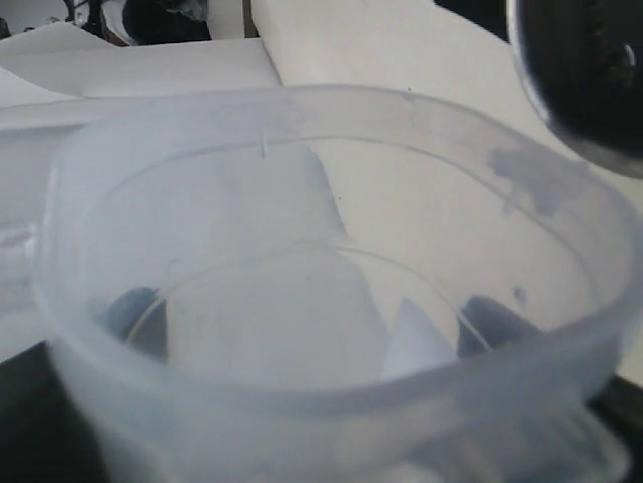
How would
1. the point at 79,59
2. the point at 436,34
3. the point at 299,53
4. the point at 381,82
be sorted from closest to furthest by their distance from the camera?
the point at 436,34 < the point at 381,82 < the point at 299,53 < the point at 79,59

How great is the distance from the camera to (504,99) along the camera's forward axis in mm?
249

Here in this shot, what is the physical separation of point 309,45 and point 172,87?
230 millimetres

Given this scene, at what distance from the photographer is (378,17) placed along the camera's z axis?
0.37 metres

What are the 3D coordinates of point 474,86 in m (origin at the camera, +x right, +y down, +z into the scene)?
(0.084, -0.072, 0.271)

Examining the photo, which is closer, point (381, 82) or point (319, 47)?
point (381, 82)

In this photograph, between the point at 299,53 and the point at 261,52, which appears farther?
the point at 261,52

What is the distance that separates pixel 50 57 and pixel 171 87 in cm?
17.2

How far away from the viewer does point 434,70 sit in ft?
1.01

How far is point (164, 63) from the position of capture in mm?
710

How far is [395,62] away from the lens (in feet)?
1.17

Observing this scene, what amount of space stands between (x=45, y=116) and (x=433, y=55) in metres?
0.51

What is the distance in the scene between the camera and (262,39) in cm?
77.9

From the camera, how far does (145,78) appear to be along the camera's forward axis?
2.223ft

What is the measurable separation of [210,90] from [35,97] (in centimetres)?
21.8

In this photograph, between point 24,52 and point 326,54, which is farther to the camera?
point 24,52

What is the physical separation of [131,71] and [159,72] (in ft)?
0.12

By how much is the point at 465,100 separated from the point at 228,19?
0.90 meters

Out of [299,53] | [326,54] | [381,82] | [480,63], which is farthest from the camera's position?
[299,53]

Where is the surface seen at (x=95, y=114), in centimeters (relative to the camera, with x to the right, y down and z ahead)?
(-27.9, -13.1, 62.2)

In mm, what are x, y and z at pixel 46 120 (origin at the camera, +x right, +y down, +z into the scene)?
(-331, -120, 607)

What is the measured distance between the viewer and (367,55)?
0.40m

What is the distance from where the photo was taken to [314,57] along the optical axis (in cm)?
54.1
